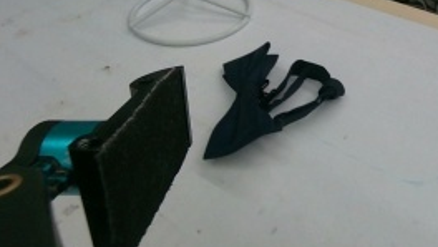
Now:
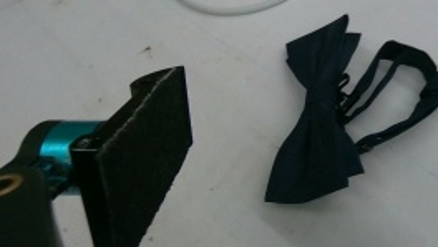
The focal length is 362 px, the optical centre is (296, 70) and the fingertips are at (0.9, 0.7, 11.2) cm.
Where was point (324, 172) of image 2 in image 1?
[248, 129]
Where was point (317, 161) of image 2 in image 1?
[243, 125]
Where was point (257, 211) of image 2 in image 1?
[196, 170]
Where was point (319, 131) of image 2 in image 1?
[245, 111]
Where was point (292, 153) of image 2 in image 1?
[225, 126]
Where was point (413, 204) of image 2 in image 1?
[312, 161]
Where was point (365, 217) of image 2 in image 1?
[277, 170]
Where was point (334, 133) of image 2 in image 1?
[256, 107]
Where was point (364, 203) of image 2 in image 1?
[277, 161]
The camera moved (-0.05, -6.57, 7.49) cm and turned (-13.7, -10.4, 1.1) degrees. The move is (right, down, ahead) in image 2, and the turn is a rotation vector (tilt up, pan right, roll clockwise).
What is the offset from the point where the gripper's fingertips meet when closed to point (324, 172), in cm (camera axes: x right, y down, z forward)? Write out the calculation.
Match in image 1: (248, 129)
Lens distortion: small
With the camera's turn undone = (248, 129) rotated by (13.7, 10.4, -1.1) degrees = (315, 42)
Shift in y = 42 - 172 = -130 px
Pixels from centre = 42 - 70 = -28 px
Depth = (focal length * move down - pixels from centre * move ahead) / shift = (362 * (-6.57) - (-28) * 7.49) / (-130) = (-2378.34 - (-209.72)) / (-130) = -2168.62 / (-130) = 16.7 cm
Right of the camera = (x - centre x) * depth / focal length = (324 - 296) * 16.7 / 362 = 1.3 cm
Down from the camera = (y - centre y) * depth / focal length = (172 - 70) * 16.7 / 362 = 4.7 cm
Offset = (right, down, depth) - fingertips = (1.3, 4.7, 16.7) - (0.9, 0.7, 11.2) = (0.4, 4.0, 5.5) cm
Between the fingers? no
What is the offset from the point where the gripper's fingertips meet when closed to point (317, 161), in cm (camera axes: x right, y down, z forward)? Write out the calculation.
Match in image 1: (243, 125)
Lens distortion: small
With the camera's turn undone = (243, 125) rotated by (13.7, 10.4, -1.1) degrees = (310, 38)
Shift in y = 38 - 161 = -123 px
Pixels from centre = 38 - 70 = -32 px
Depth = (focal length * move down - pixels from centre * move ahead) / shift = (362 * (-6.57) - (-32) * 7.49) / (-123) = (-2378.34 - (-239.68)) / (-123) = -2138.66 / (-123) = 17.4 cm
Right of the camera = (x - centre x) * depth / focal length = (317 - 296) * 17.4 / 362 = 1.0 cm
Down from the camera = (y - centre y) * depth / focal length = (161 - 70) * 17.4 / 362 = 4.4 cm
Offset = (right, down, depth) - fingertips = (1.0, 4.4, 17.4) - (0.9, 0.7, 11.2) = (0.1, 3.7, 6.2) cm
Between the fingers? no
